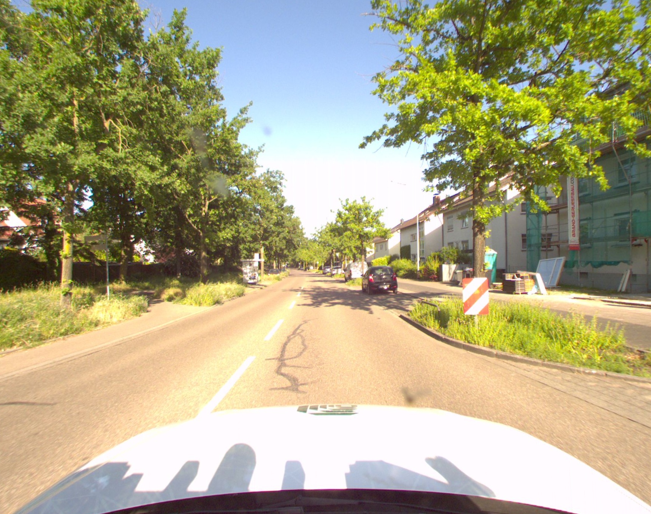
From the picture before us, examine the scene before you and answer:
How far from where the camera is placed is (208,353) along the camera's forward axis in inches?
262

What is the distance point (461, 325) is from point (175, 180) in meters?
10.4

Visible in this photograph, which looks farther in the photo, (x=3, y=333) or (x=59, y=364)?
(x=3, y=333)

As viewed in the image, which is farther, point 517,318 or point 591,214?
point 591,214

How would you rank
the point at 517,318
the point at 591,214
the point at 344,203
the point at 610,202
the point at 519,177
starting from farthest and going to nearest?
the point at 344,203
the point at 591,214
the point at 610,202
the point at 519,177
the point at 517,318

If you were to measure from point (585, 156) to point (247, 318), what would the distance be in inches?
366

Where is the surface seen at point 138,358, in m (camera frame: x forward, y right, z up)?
(6.54, -3.36, -1.80)

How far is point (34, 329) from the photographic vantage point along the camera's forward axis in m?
8.49

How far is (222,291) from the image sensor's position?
1895 centimetres

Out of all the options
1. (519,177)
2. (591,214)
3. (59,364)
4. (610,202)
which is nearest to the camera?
(59,364)

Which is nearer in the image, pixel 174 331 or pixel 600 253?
pixel 174 331

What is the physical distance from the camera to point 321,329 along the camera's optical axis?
8.98 metres

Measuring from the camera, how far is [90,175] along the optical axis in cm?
939

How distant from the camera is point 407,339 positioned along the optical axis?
24.8 feet

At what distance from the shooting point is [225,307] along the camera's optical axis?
50.2ft

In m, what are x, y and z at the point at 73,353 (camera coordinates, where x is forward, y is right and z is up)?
(7.20, -4.99, -1.89)

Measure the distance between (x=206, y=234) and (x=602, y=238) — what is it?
20.5 m

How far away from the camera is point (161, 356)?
6671 mm

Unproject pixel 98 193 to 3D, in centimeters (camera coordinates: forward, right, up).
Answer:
(2149, -1333, 366)

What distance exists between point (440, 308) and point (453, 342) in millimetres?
2026

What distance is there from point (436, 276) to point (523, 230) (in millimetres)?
7242

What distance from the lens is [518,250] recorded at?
91.8 ft

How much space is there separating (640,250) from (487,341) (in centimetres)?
1482
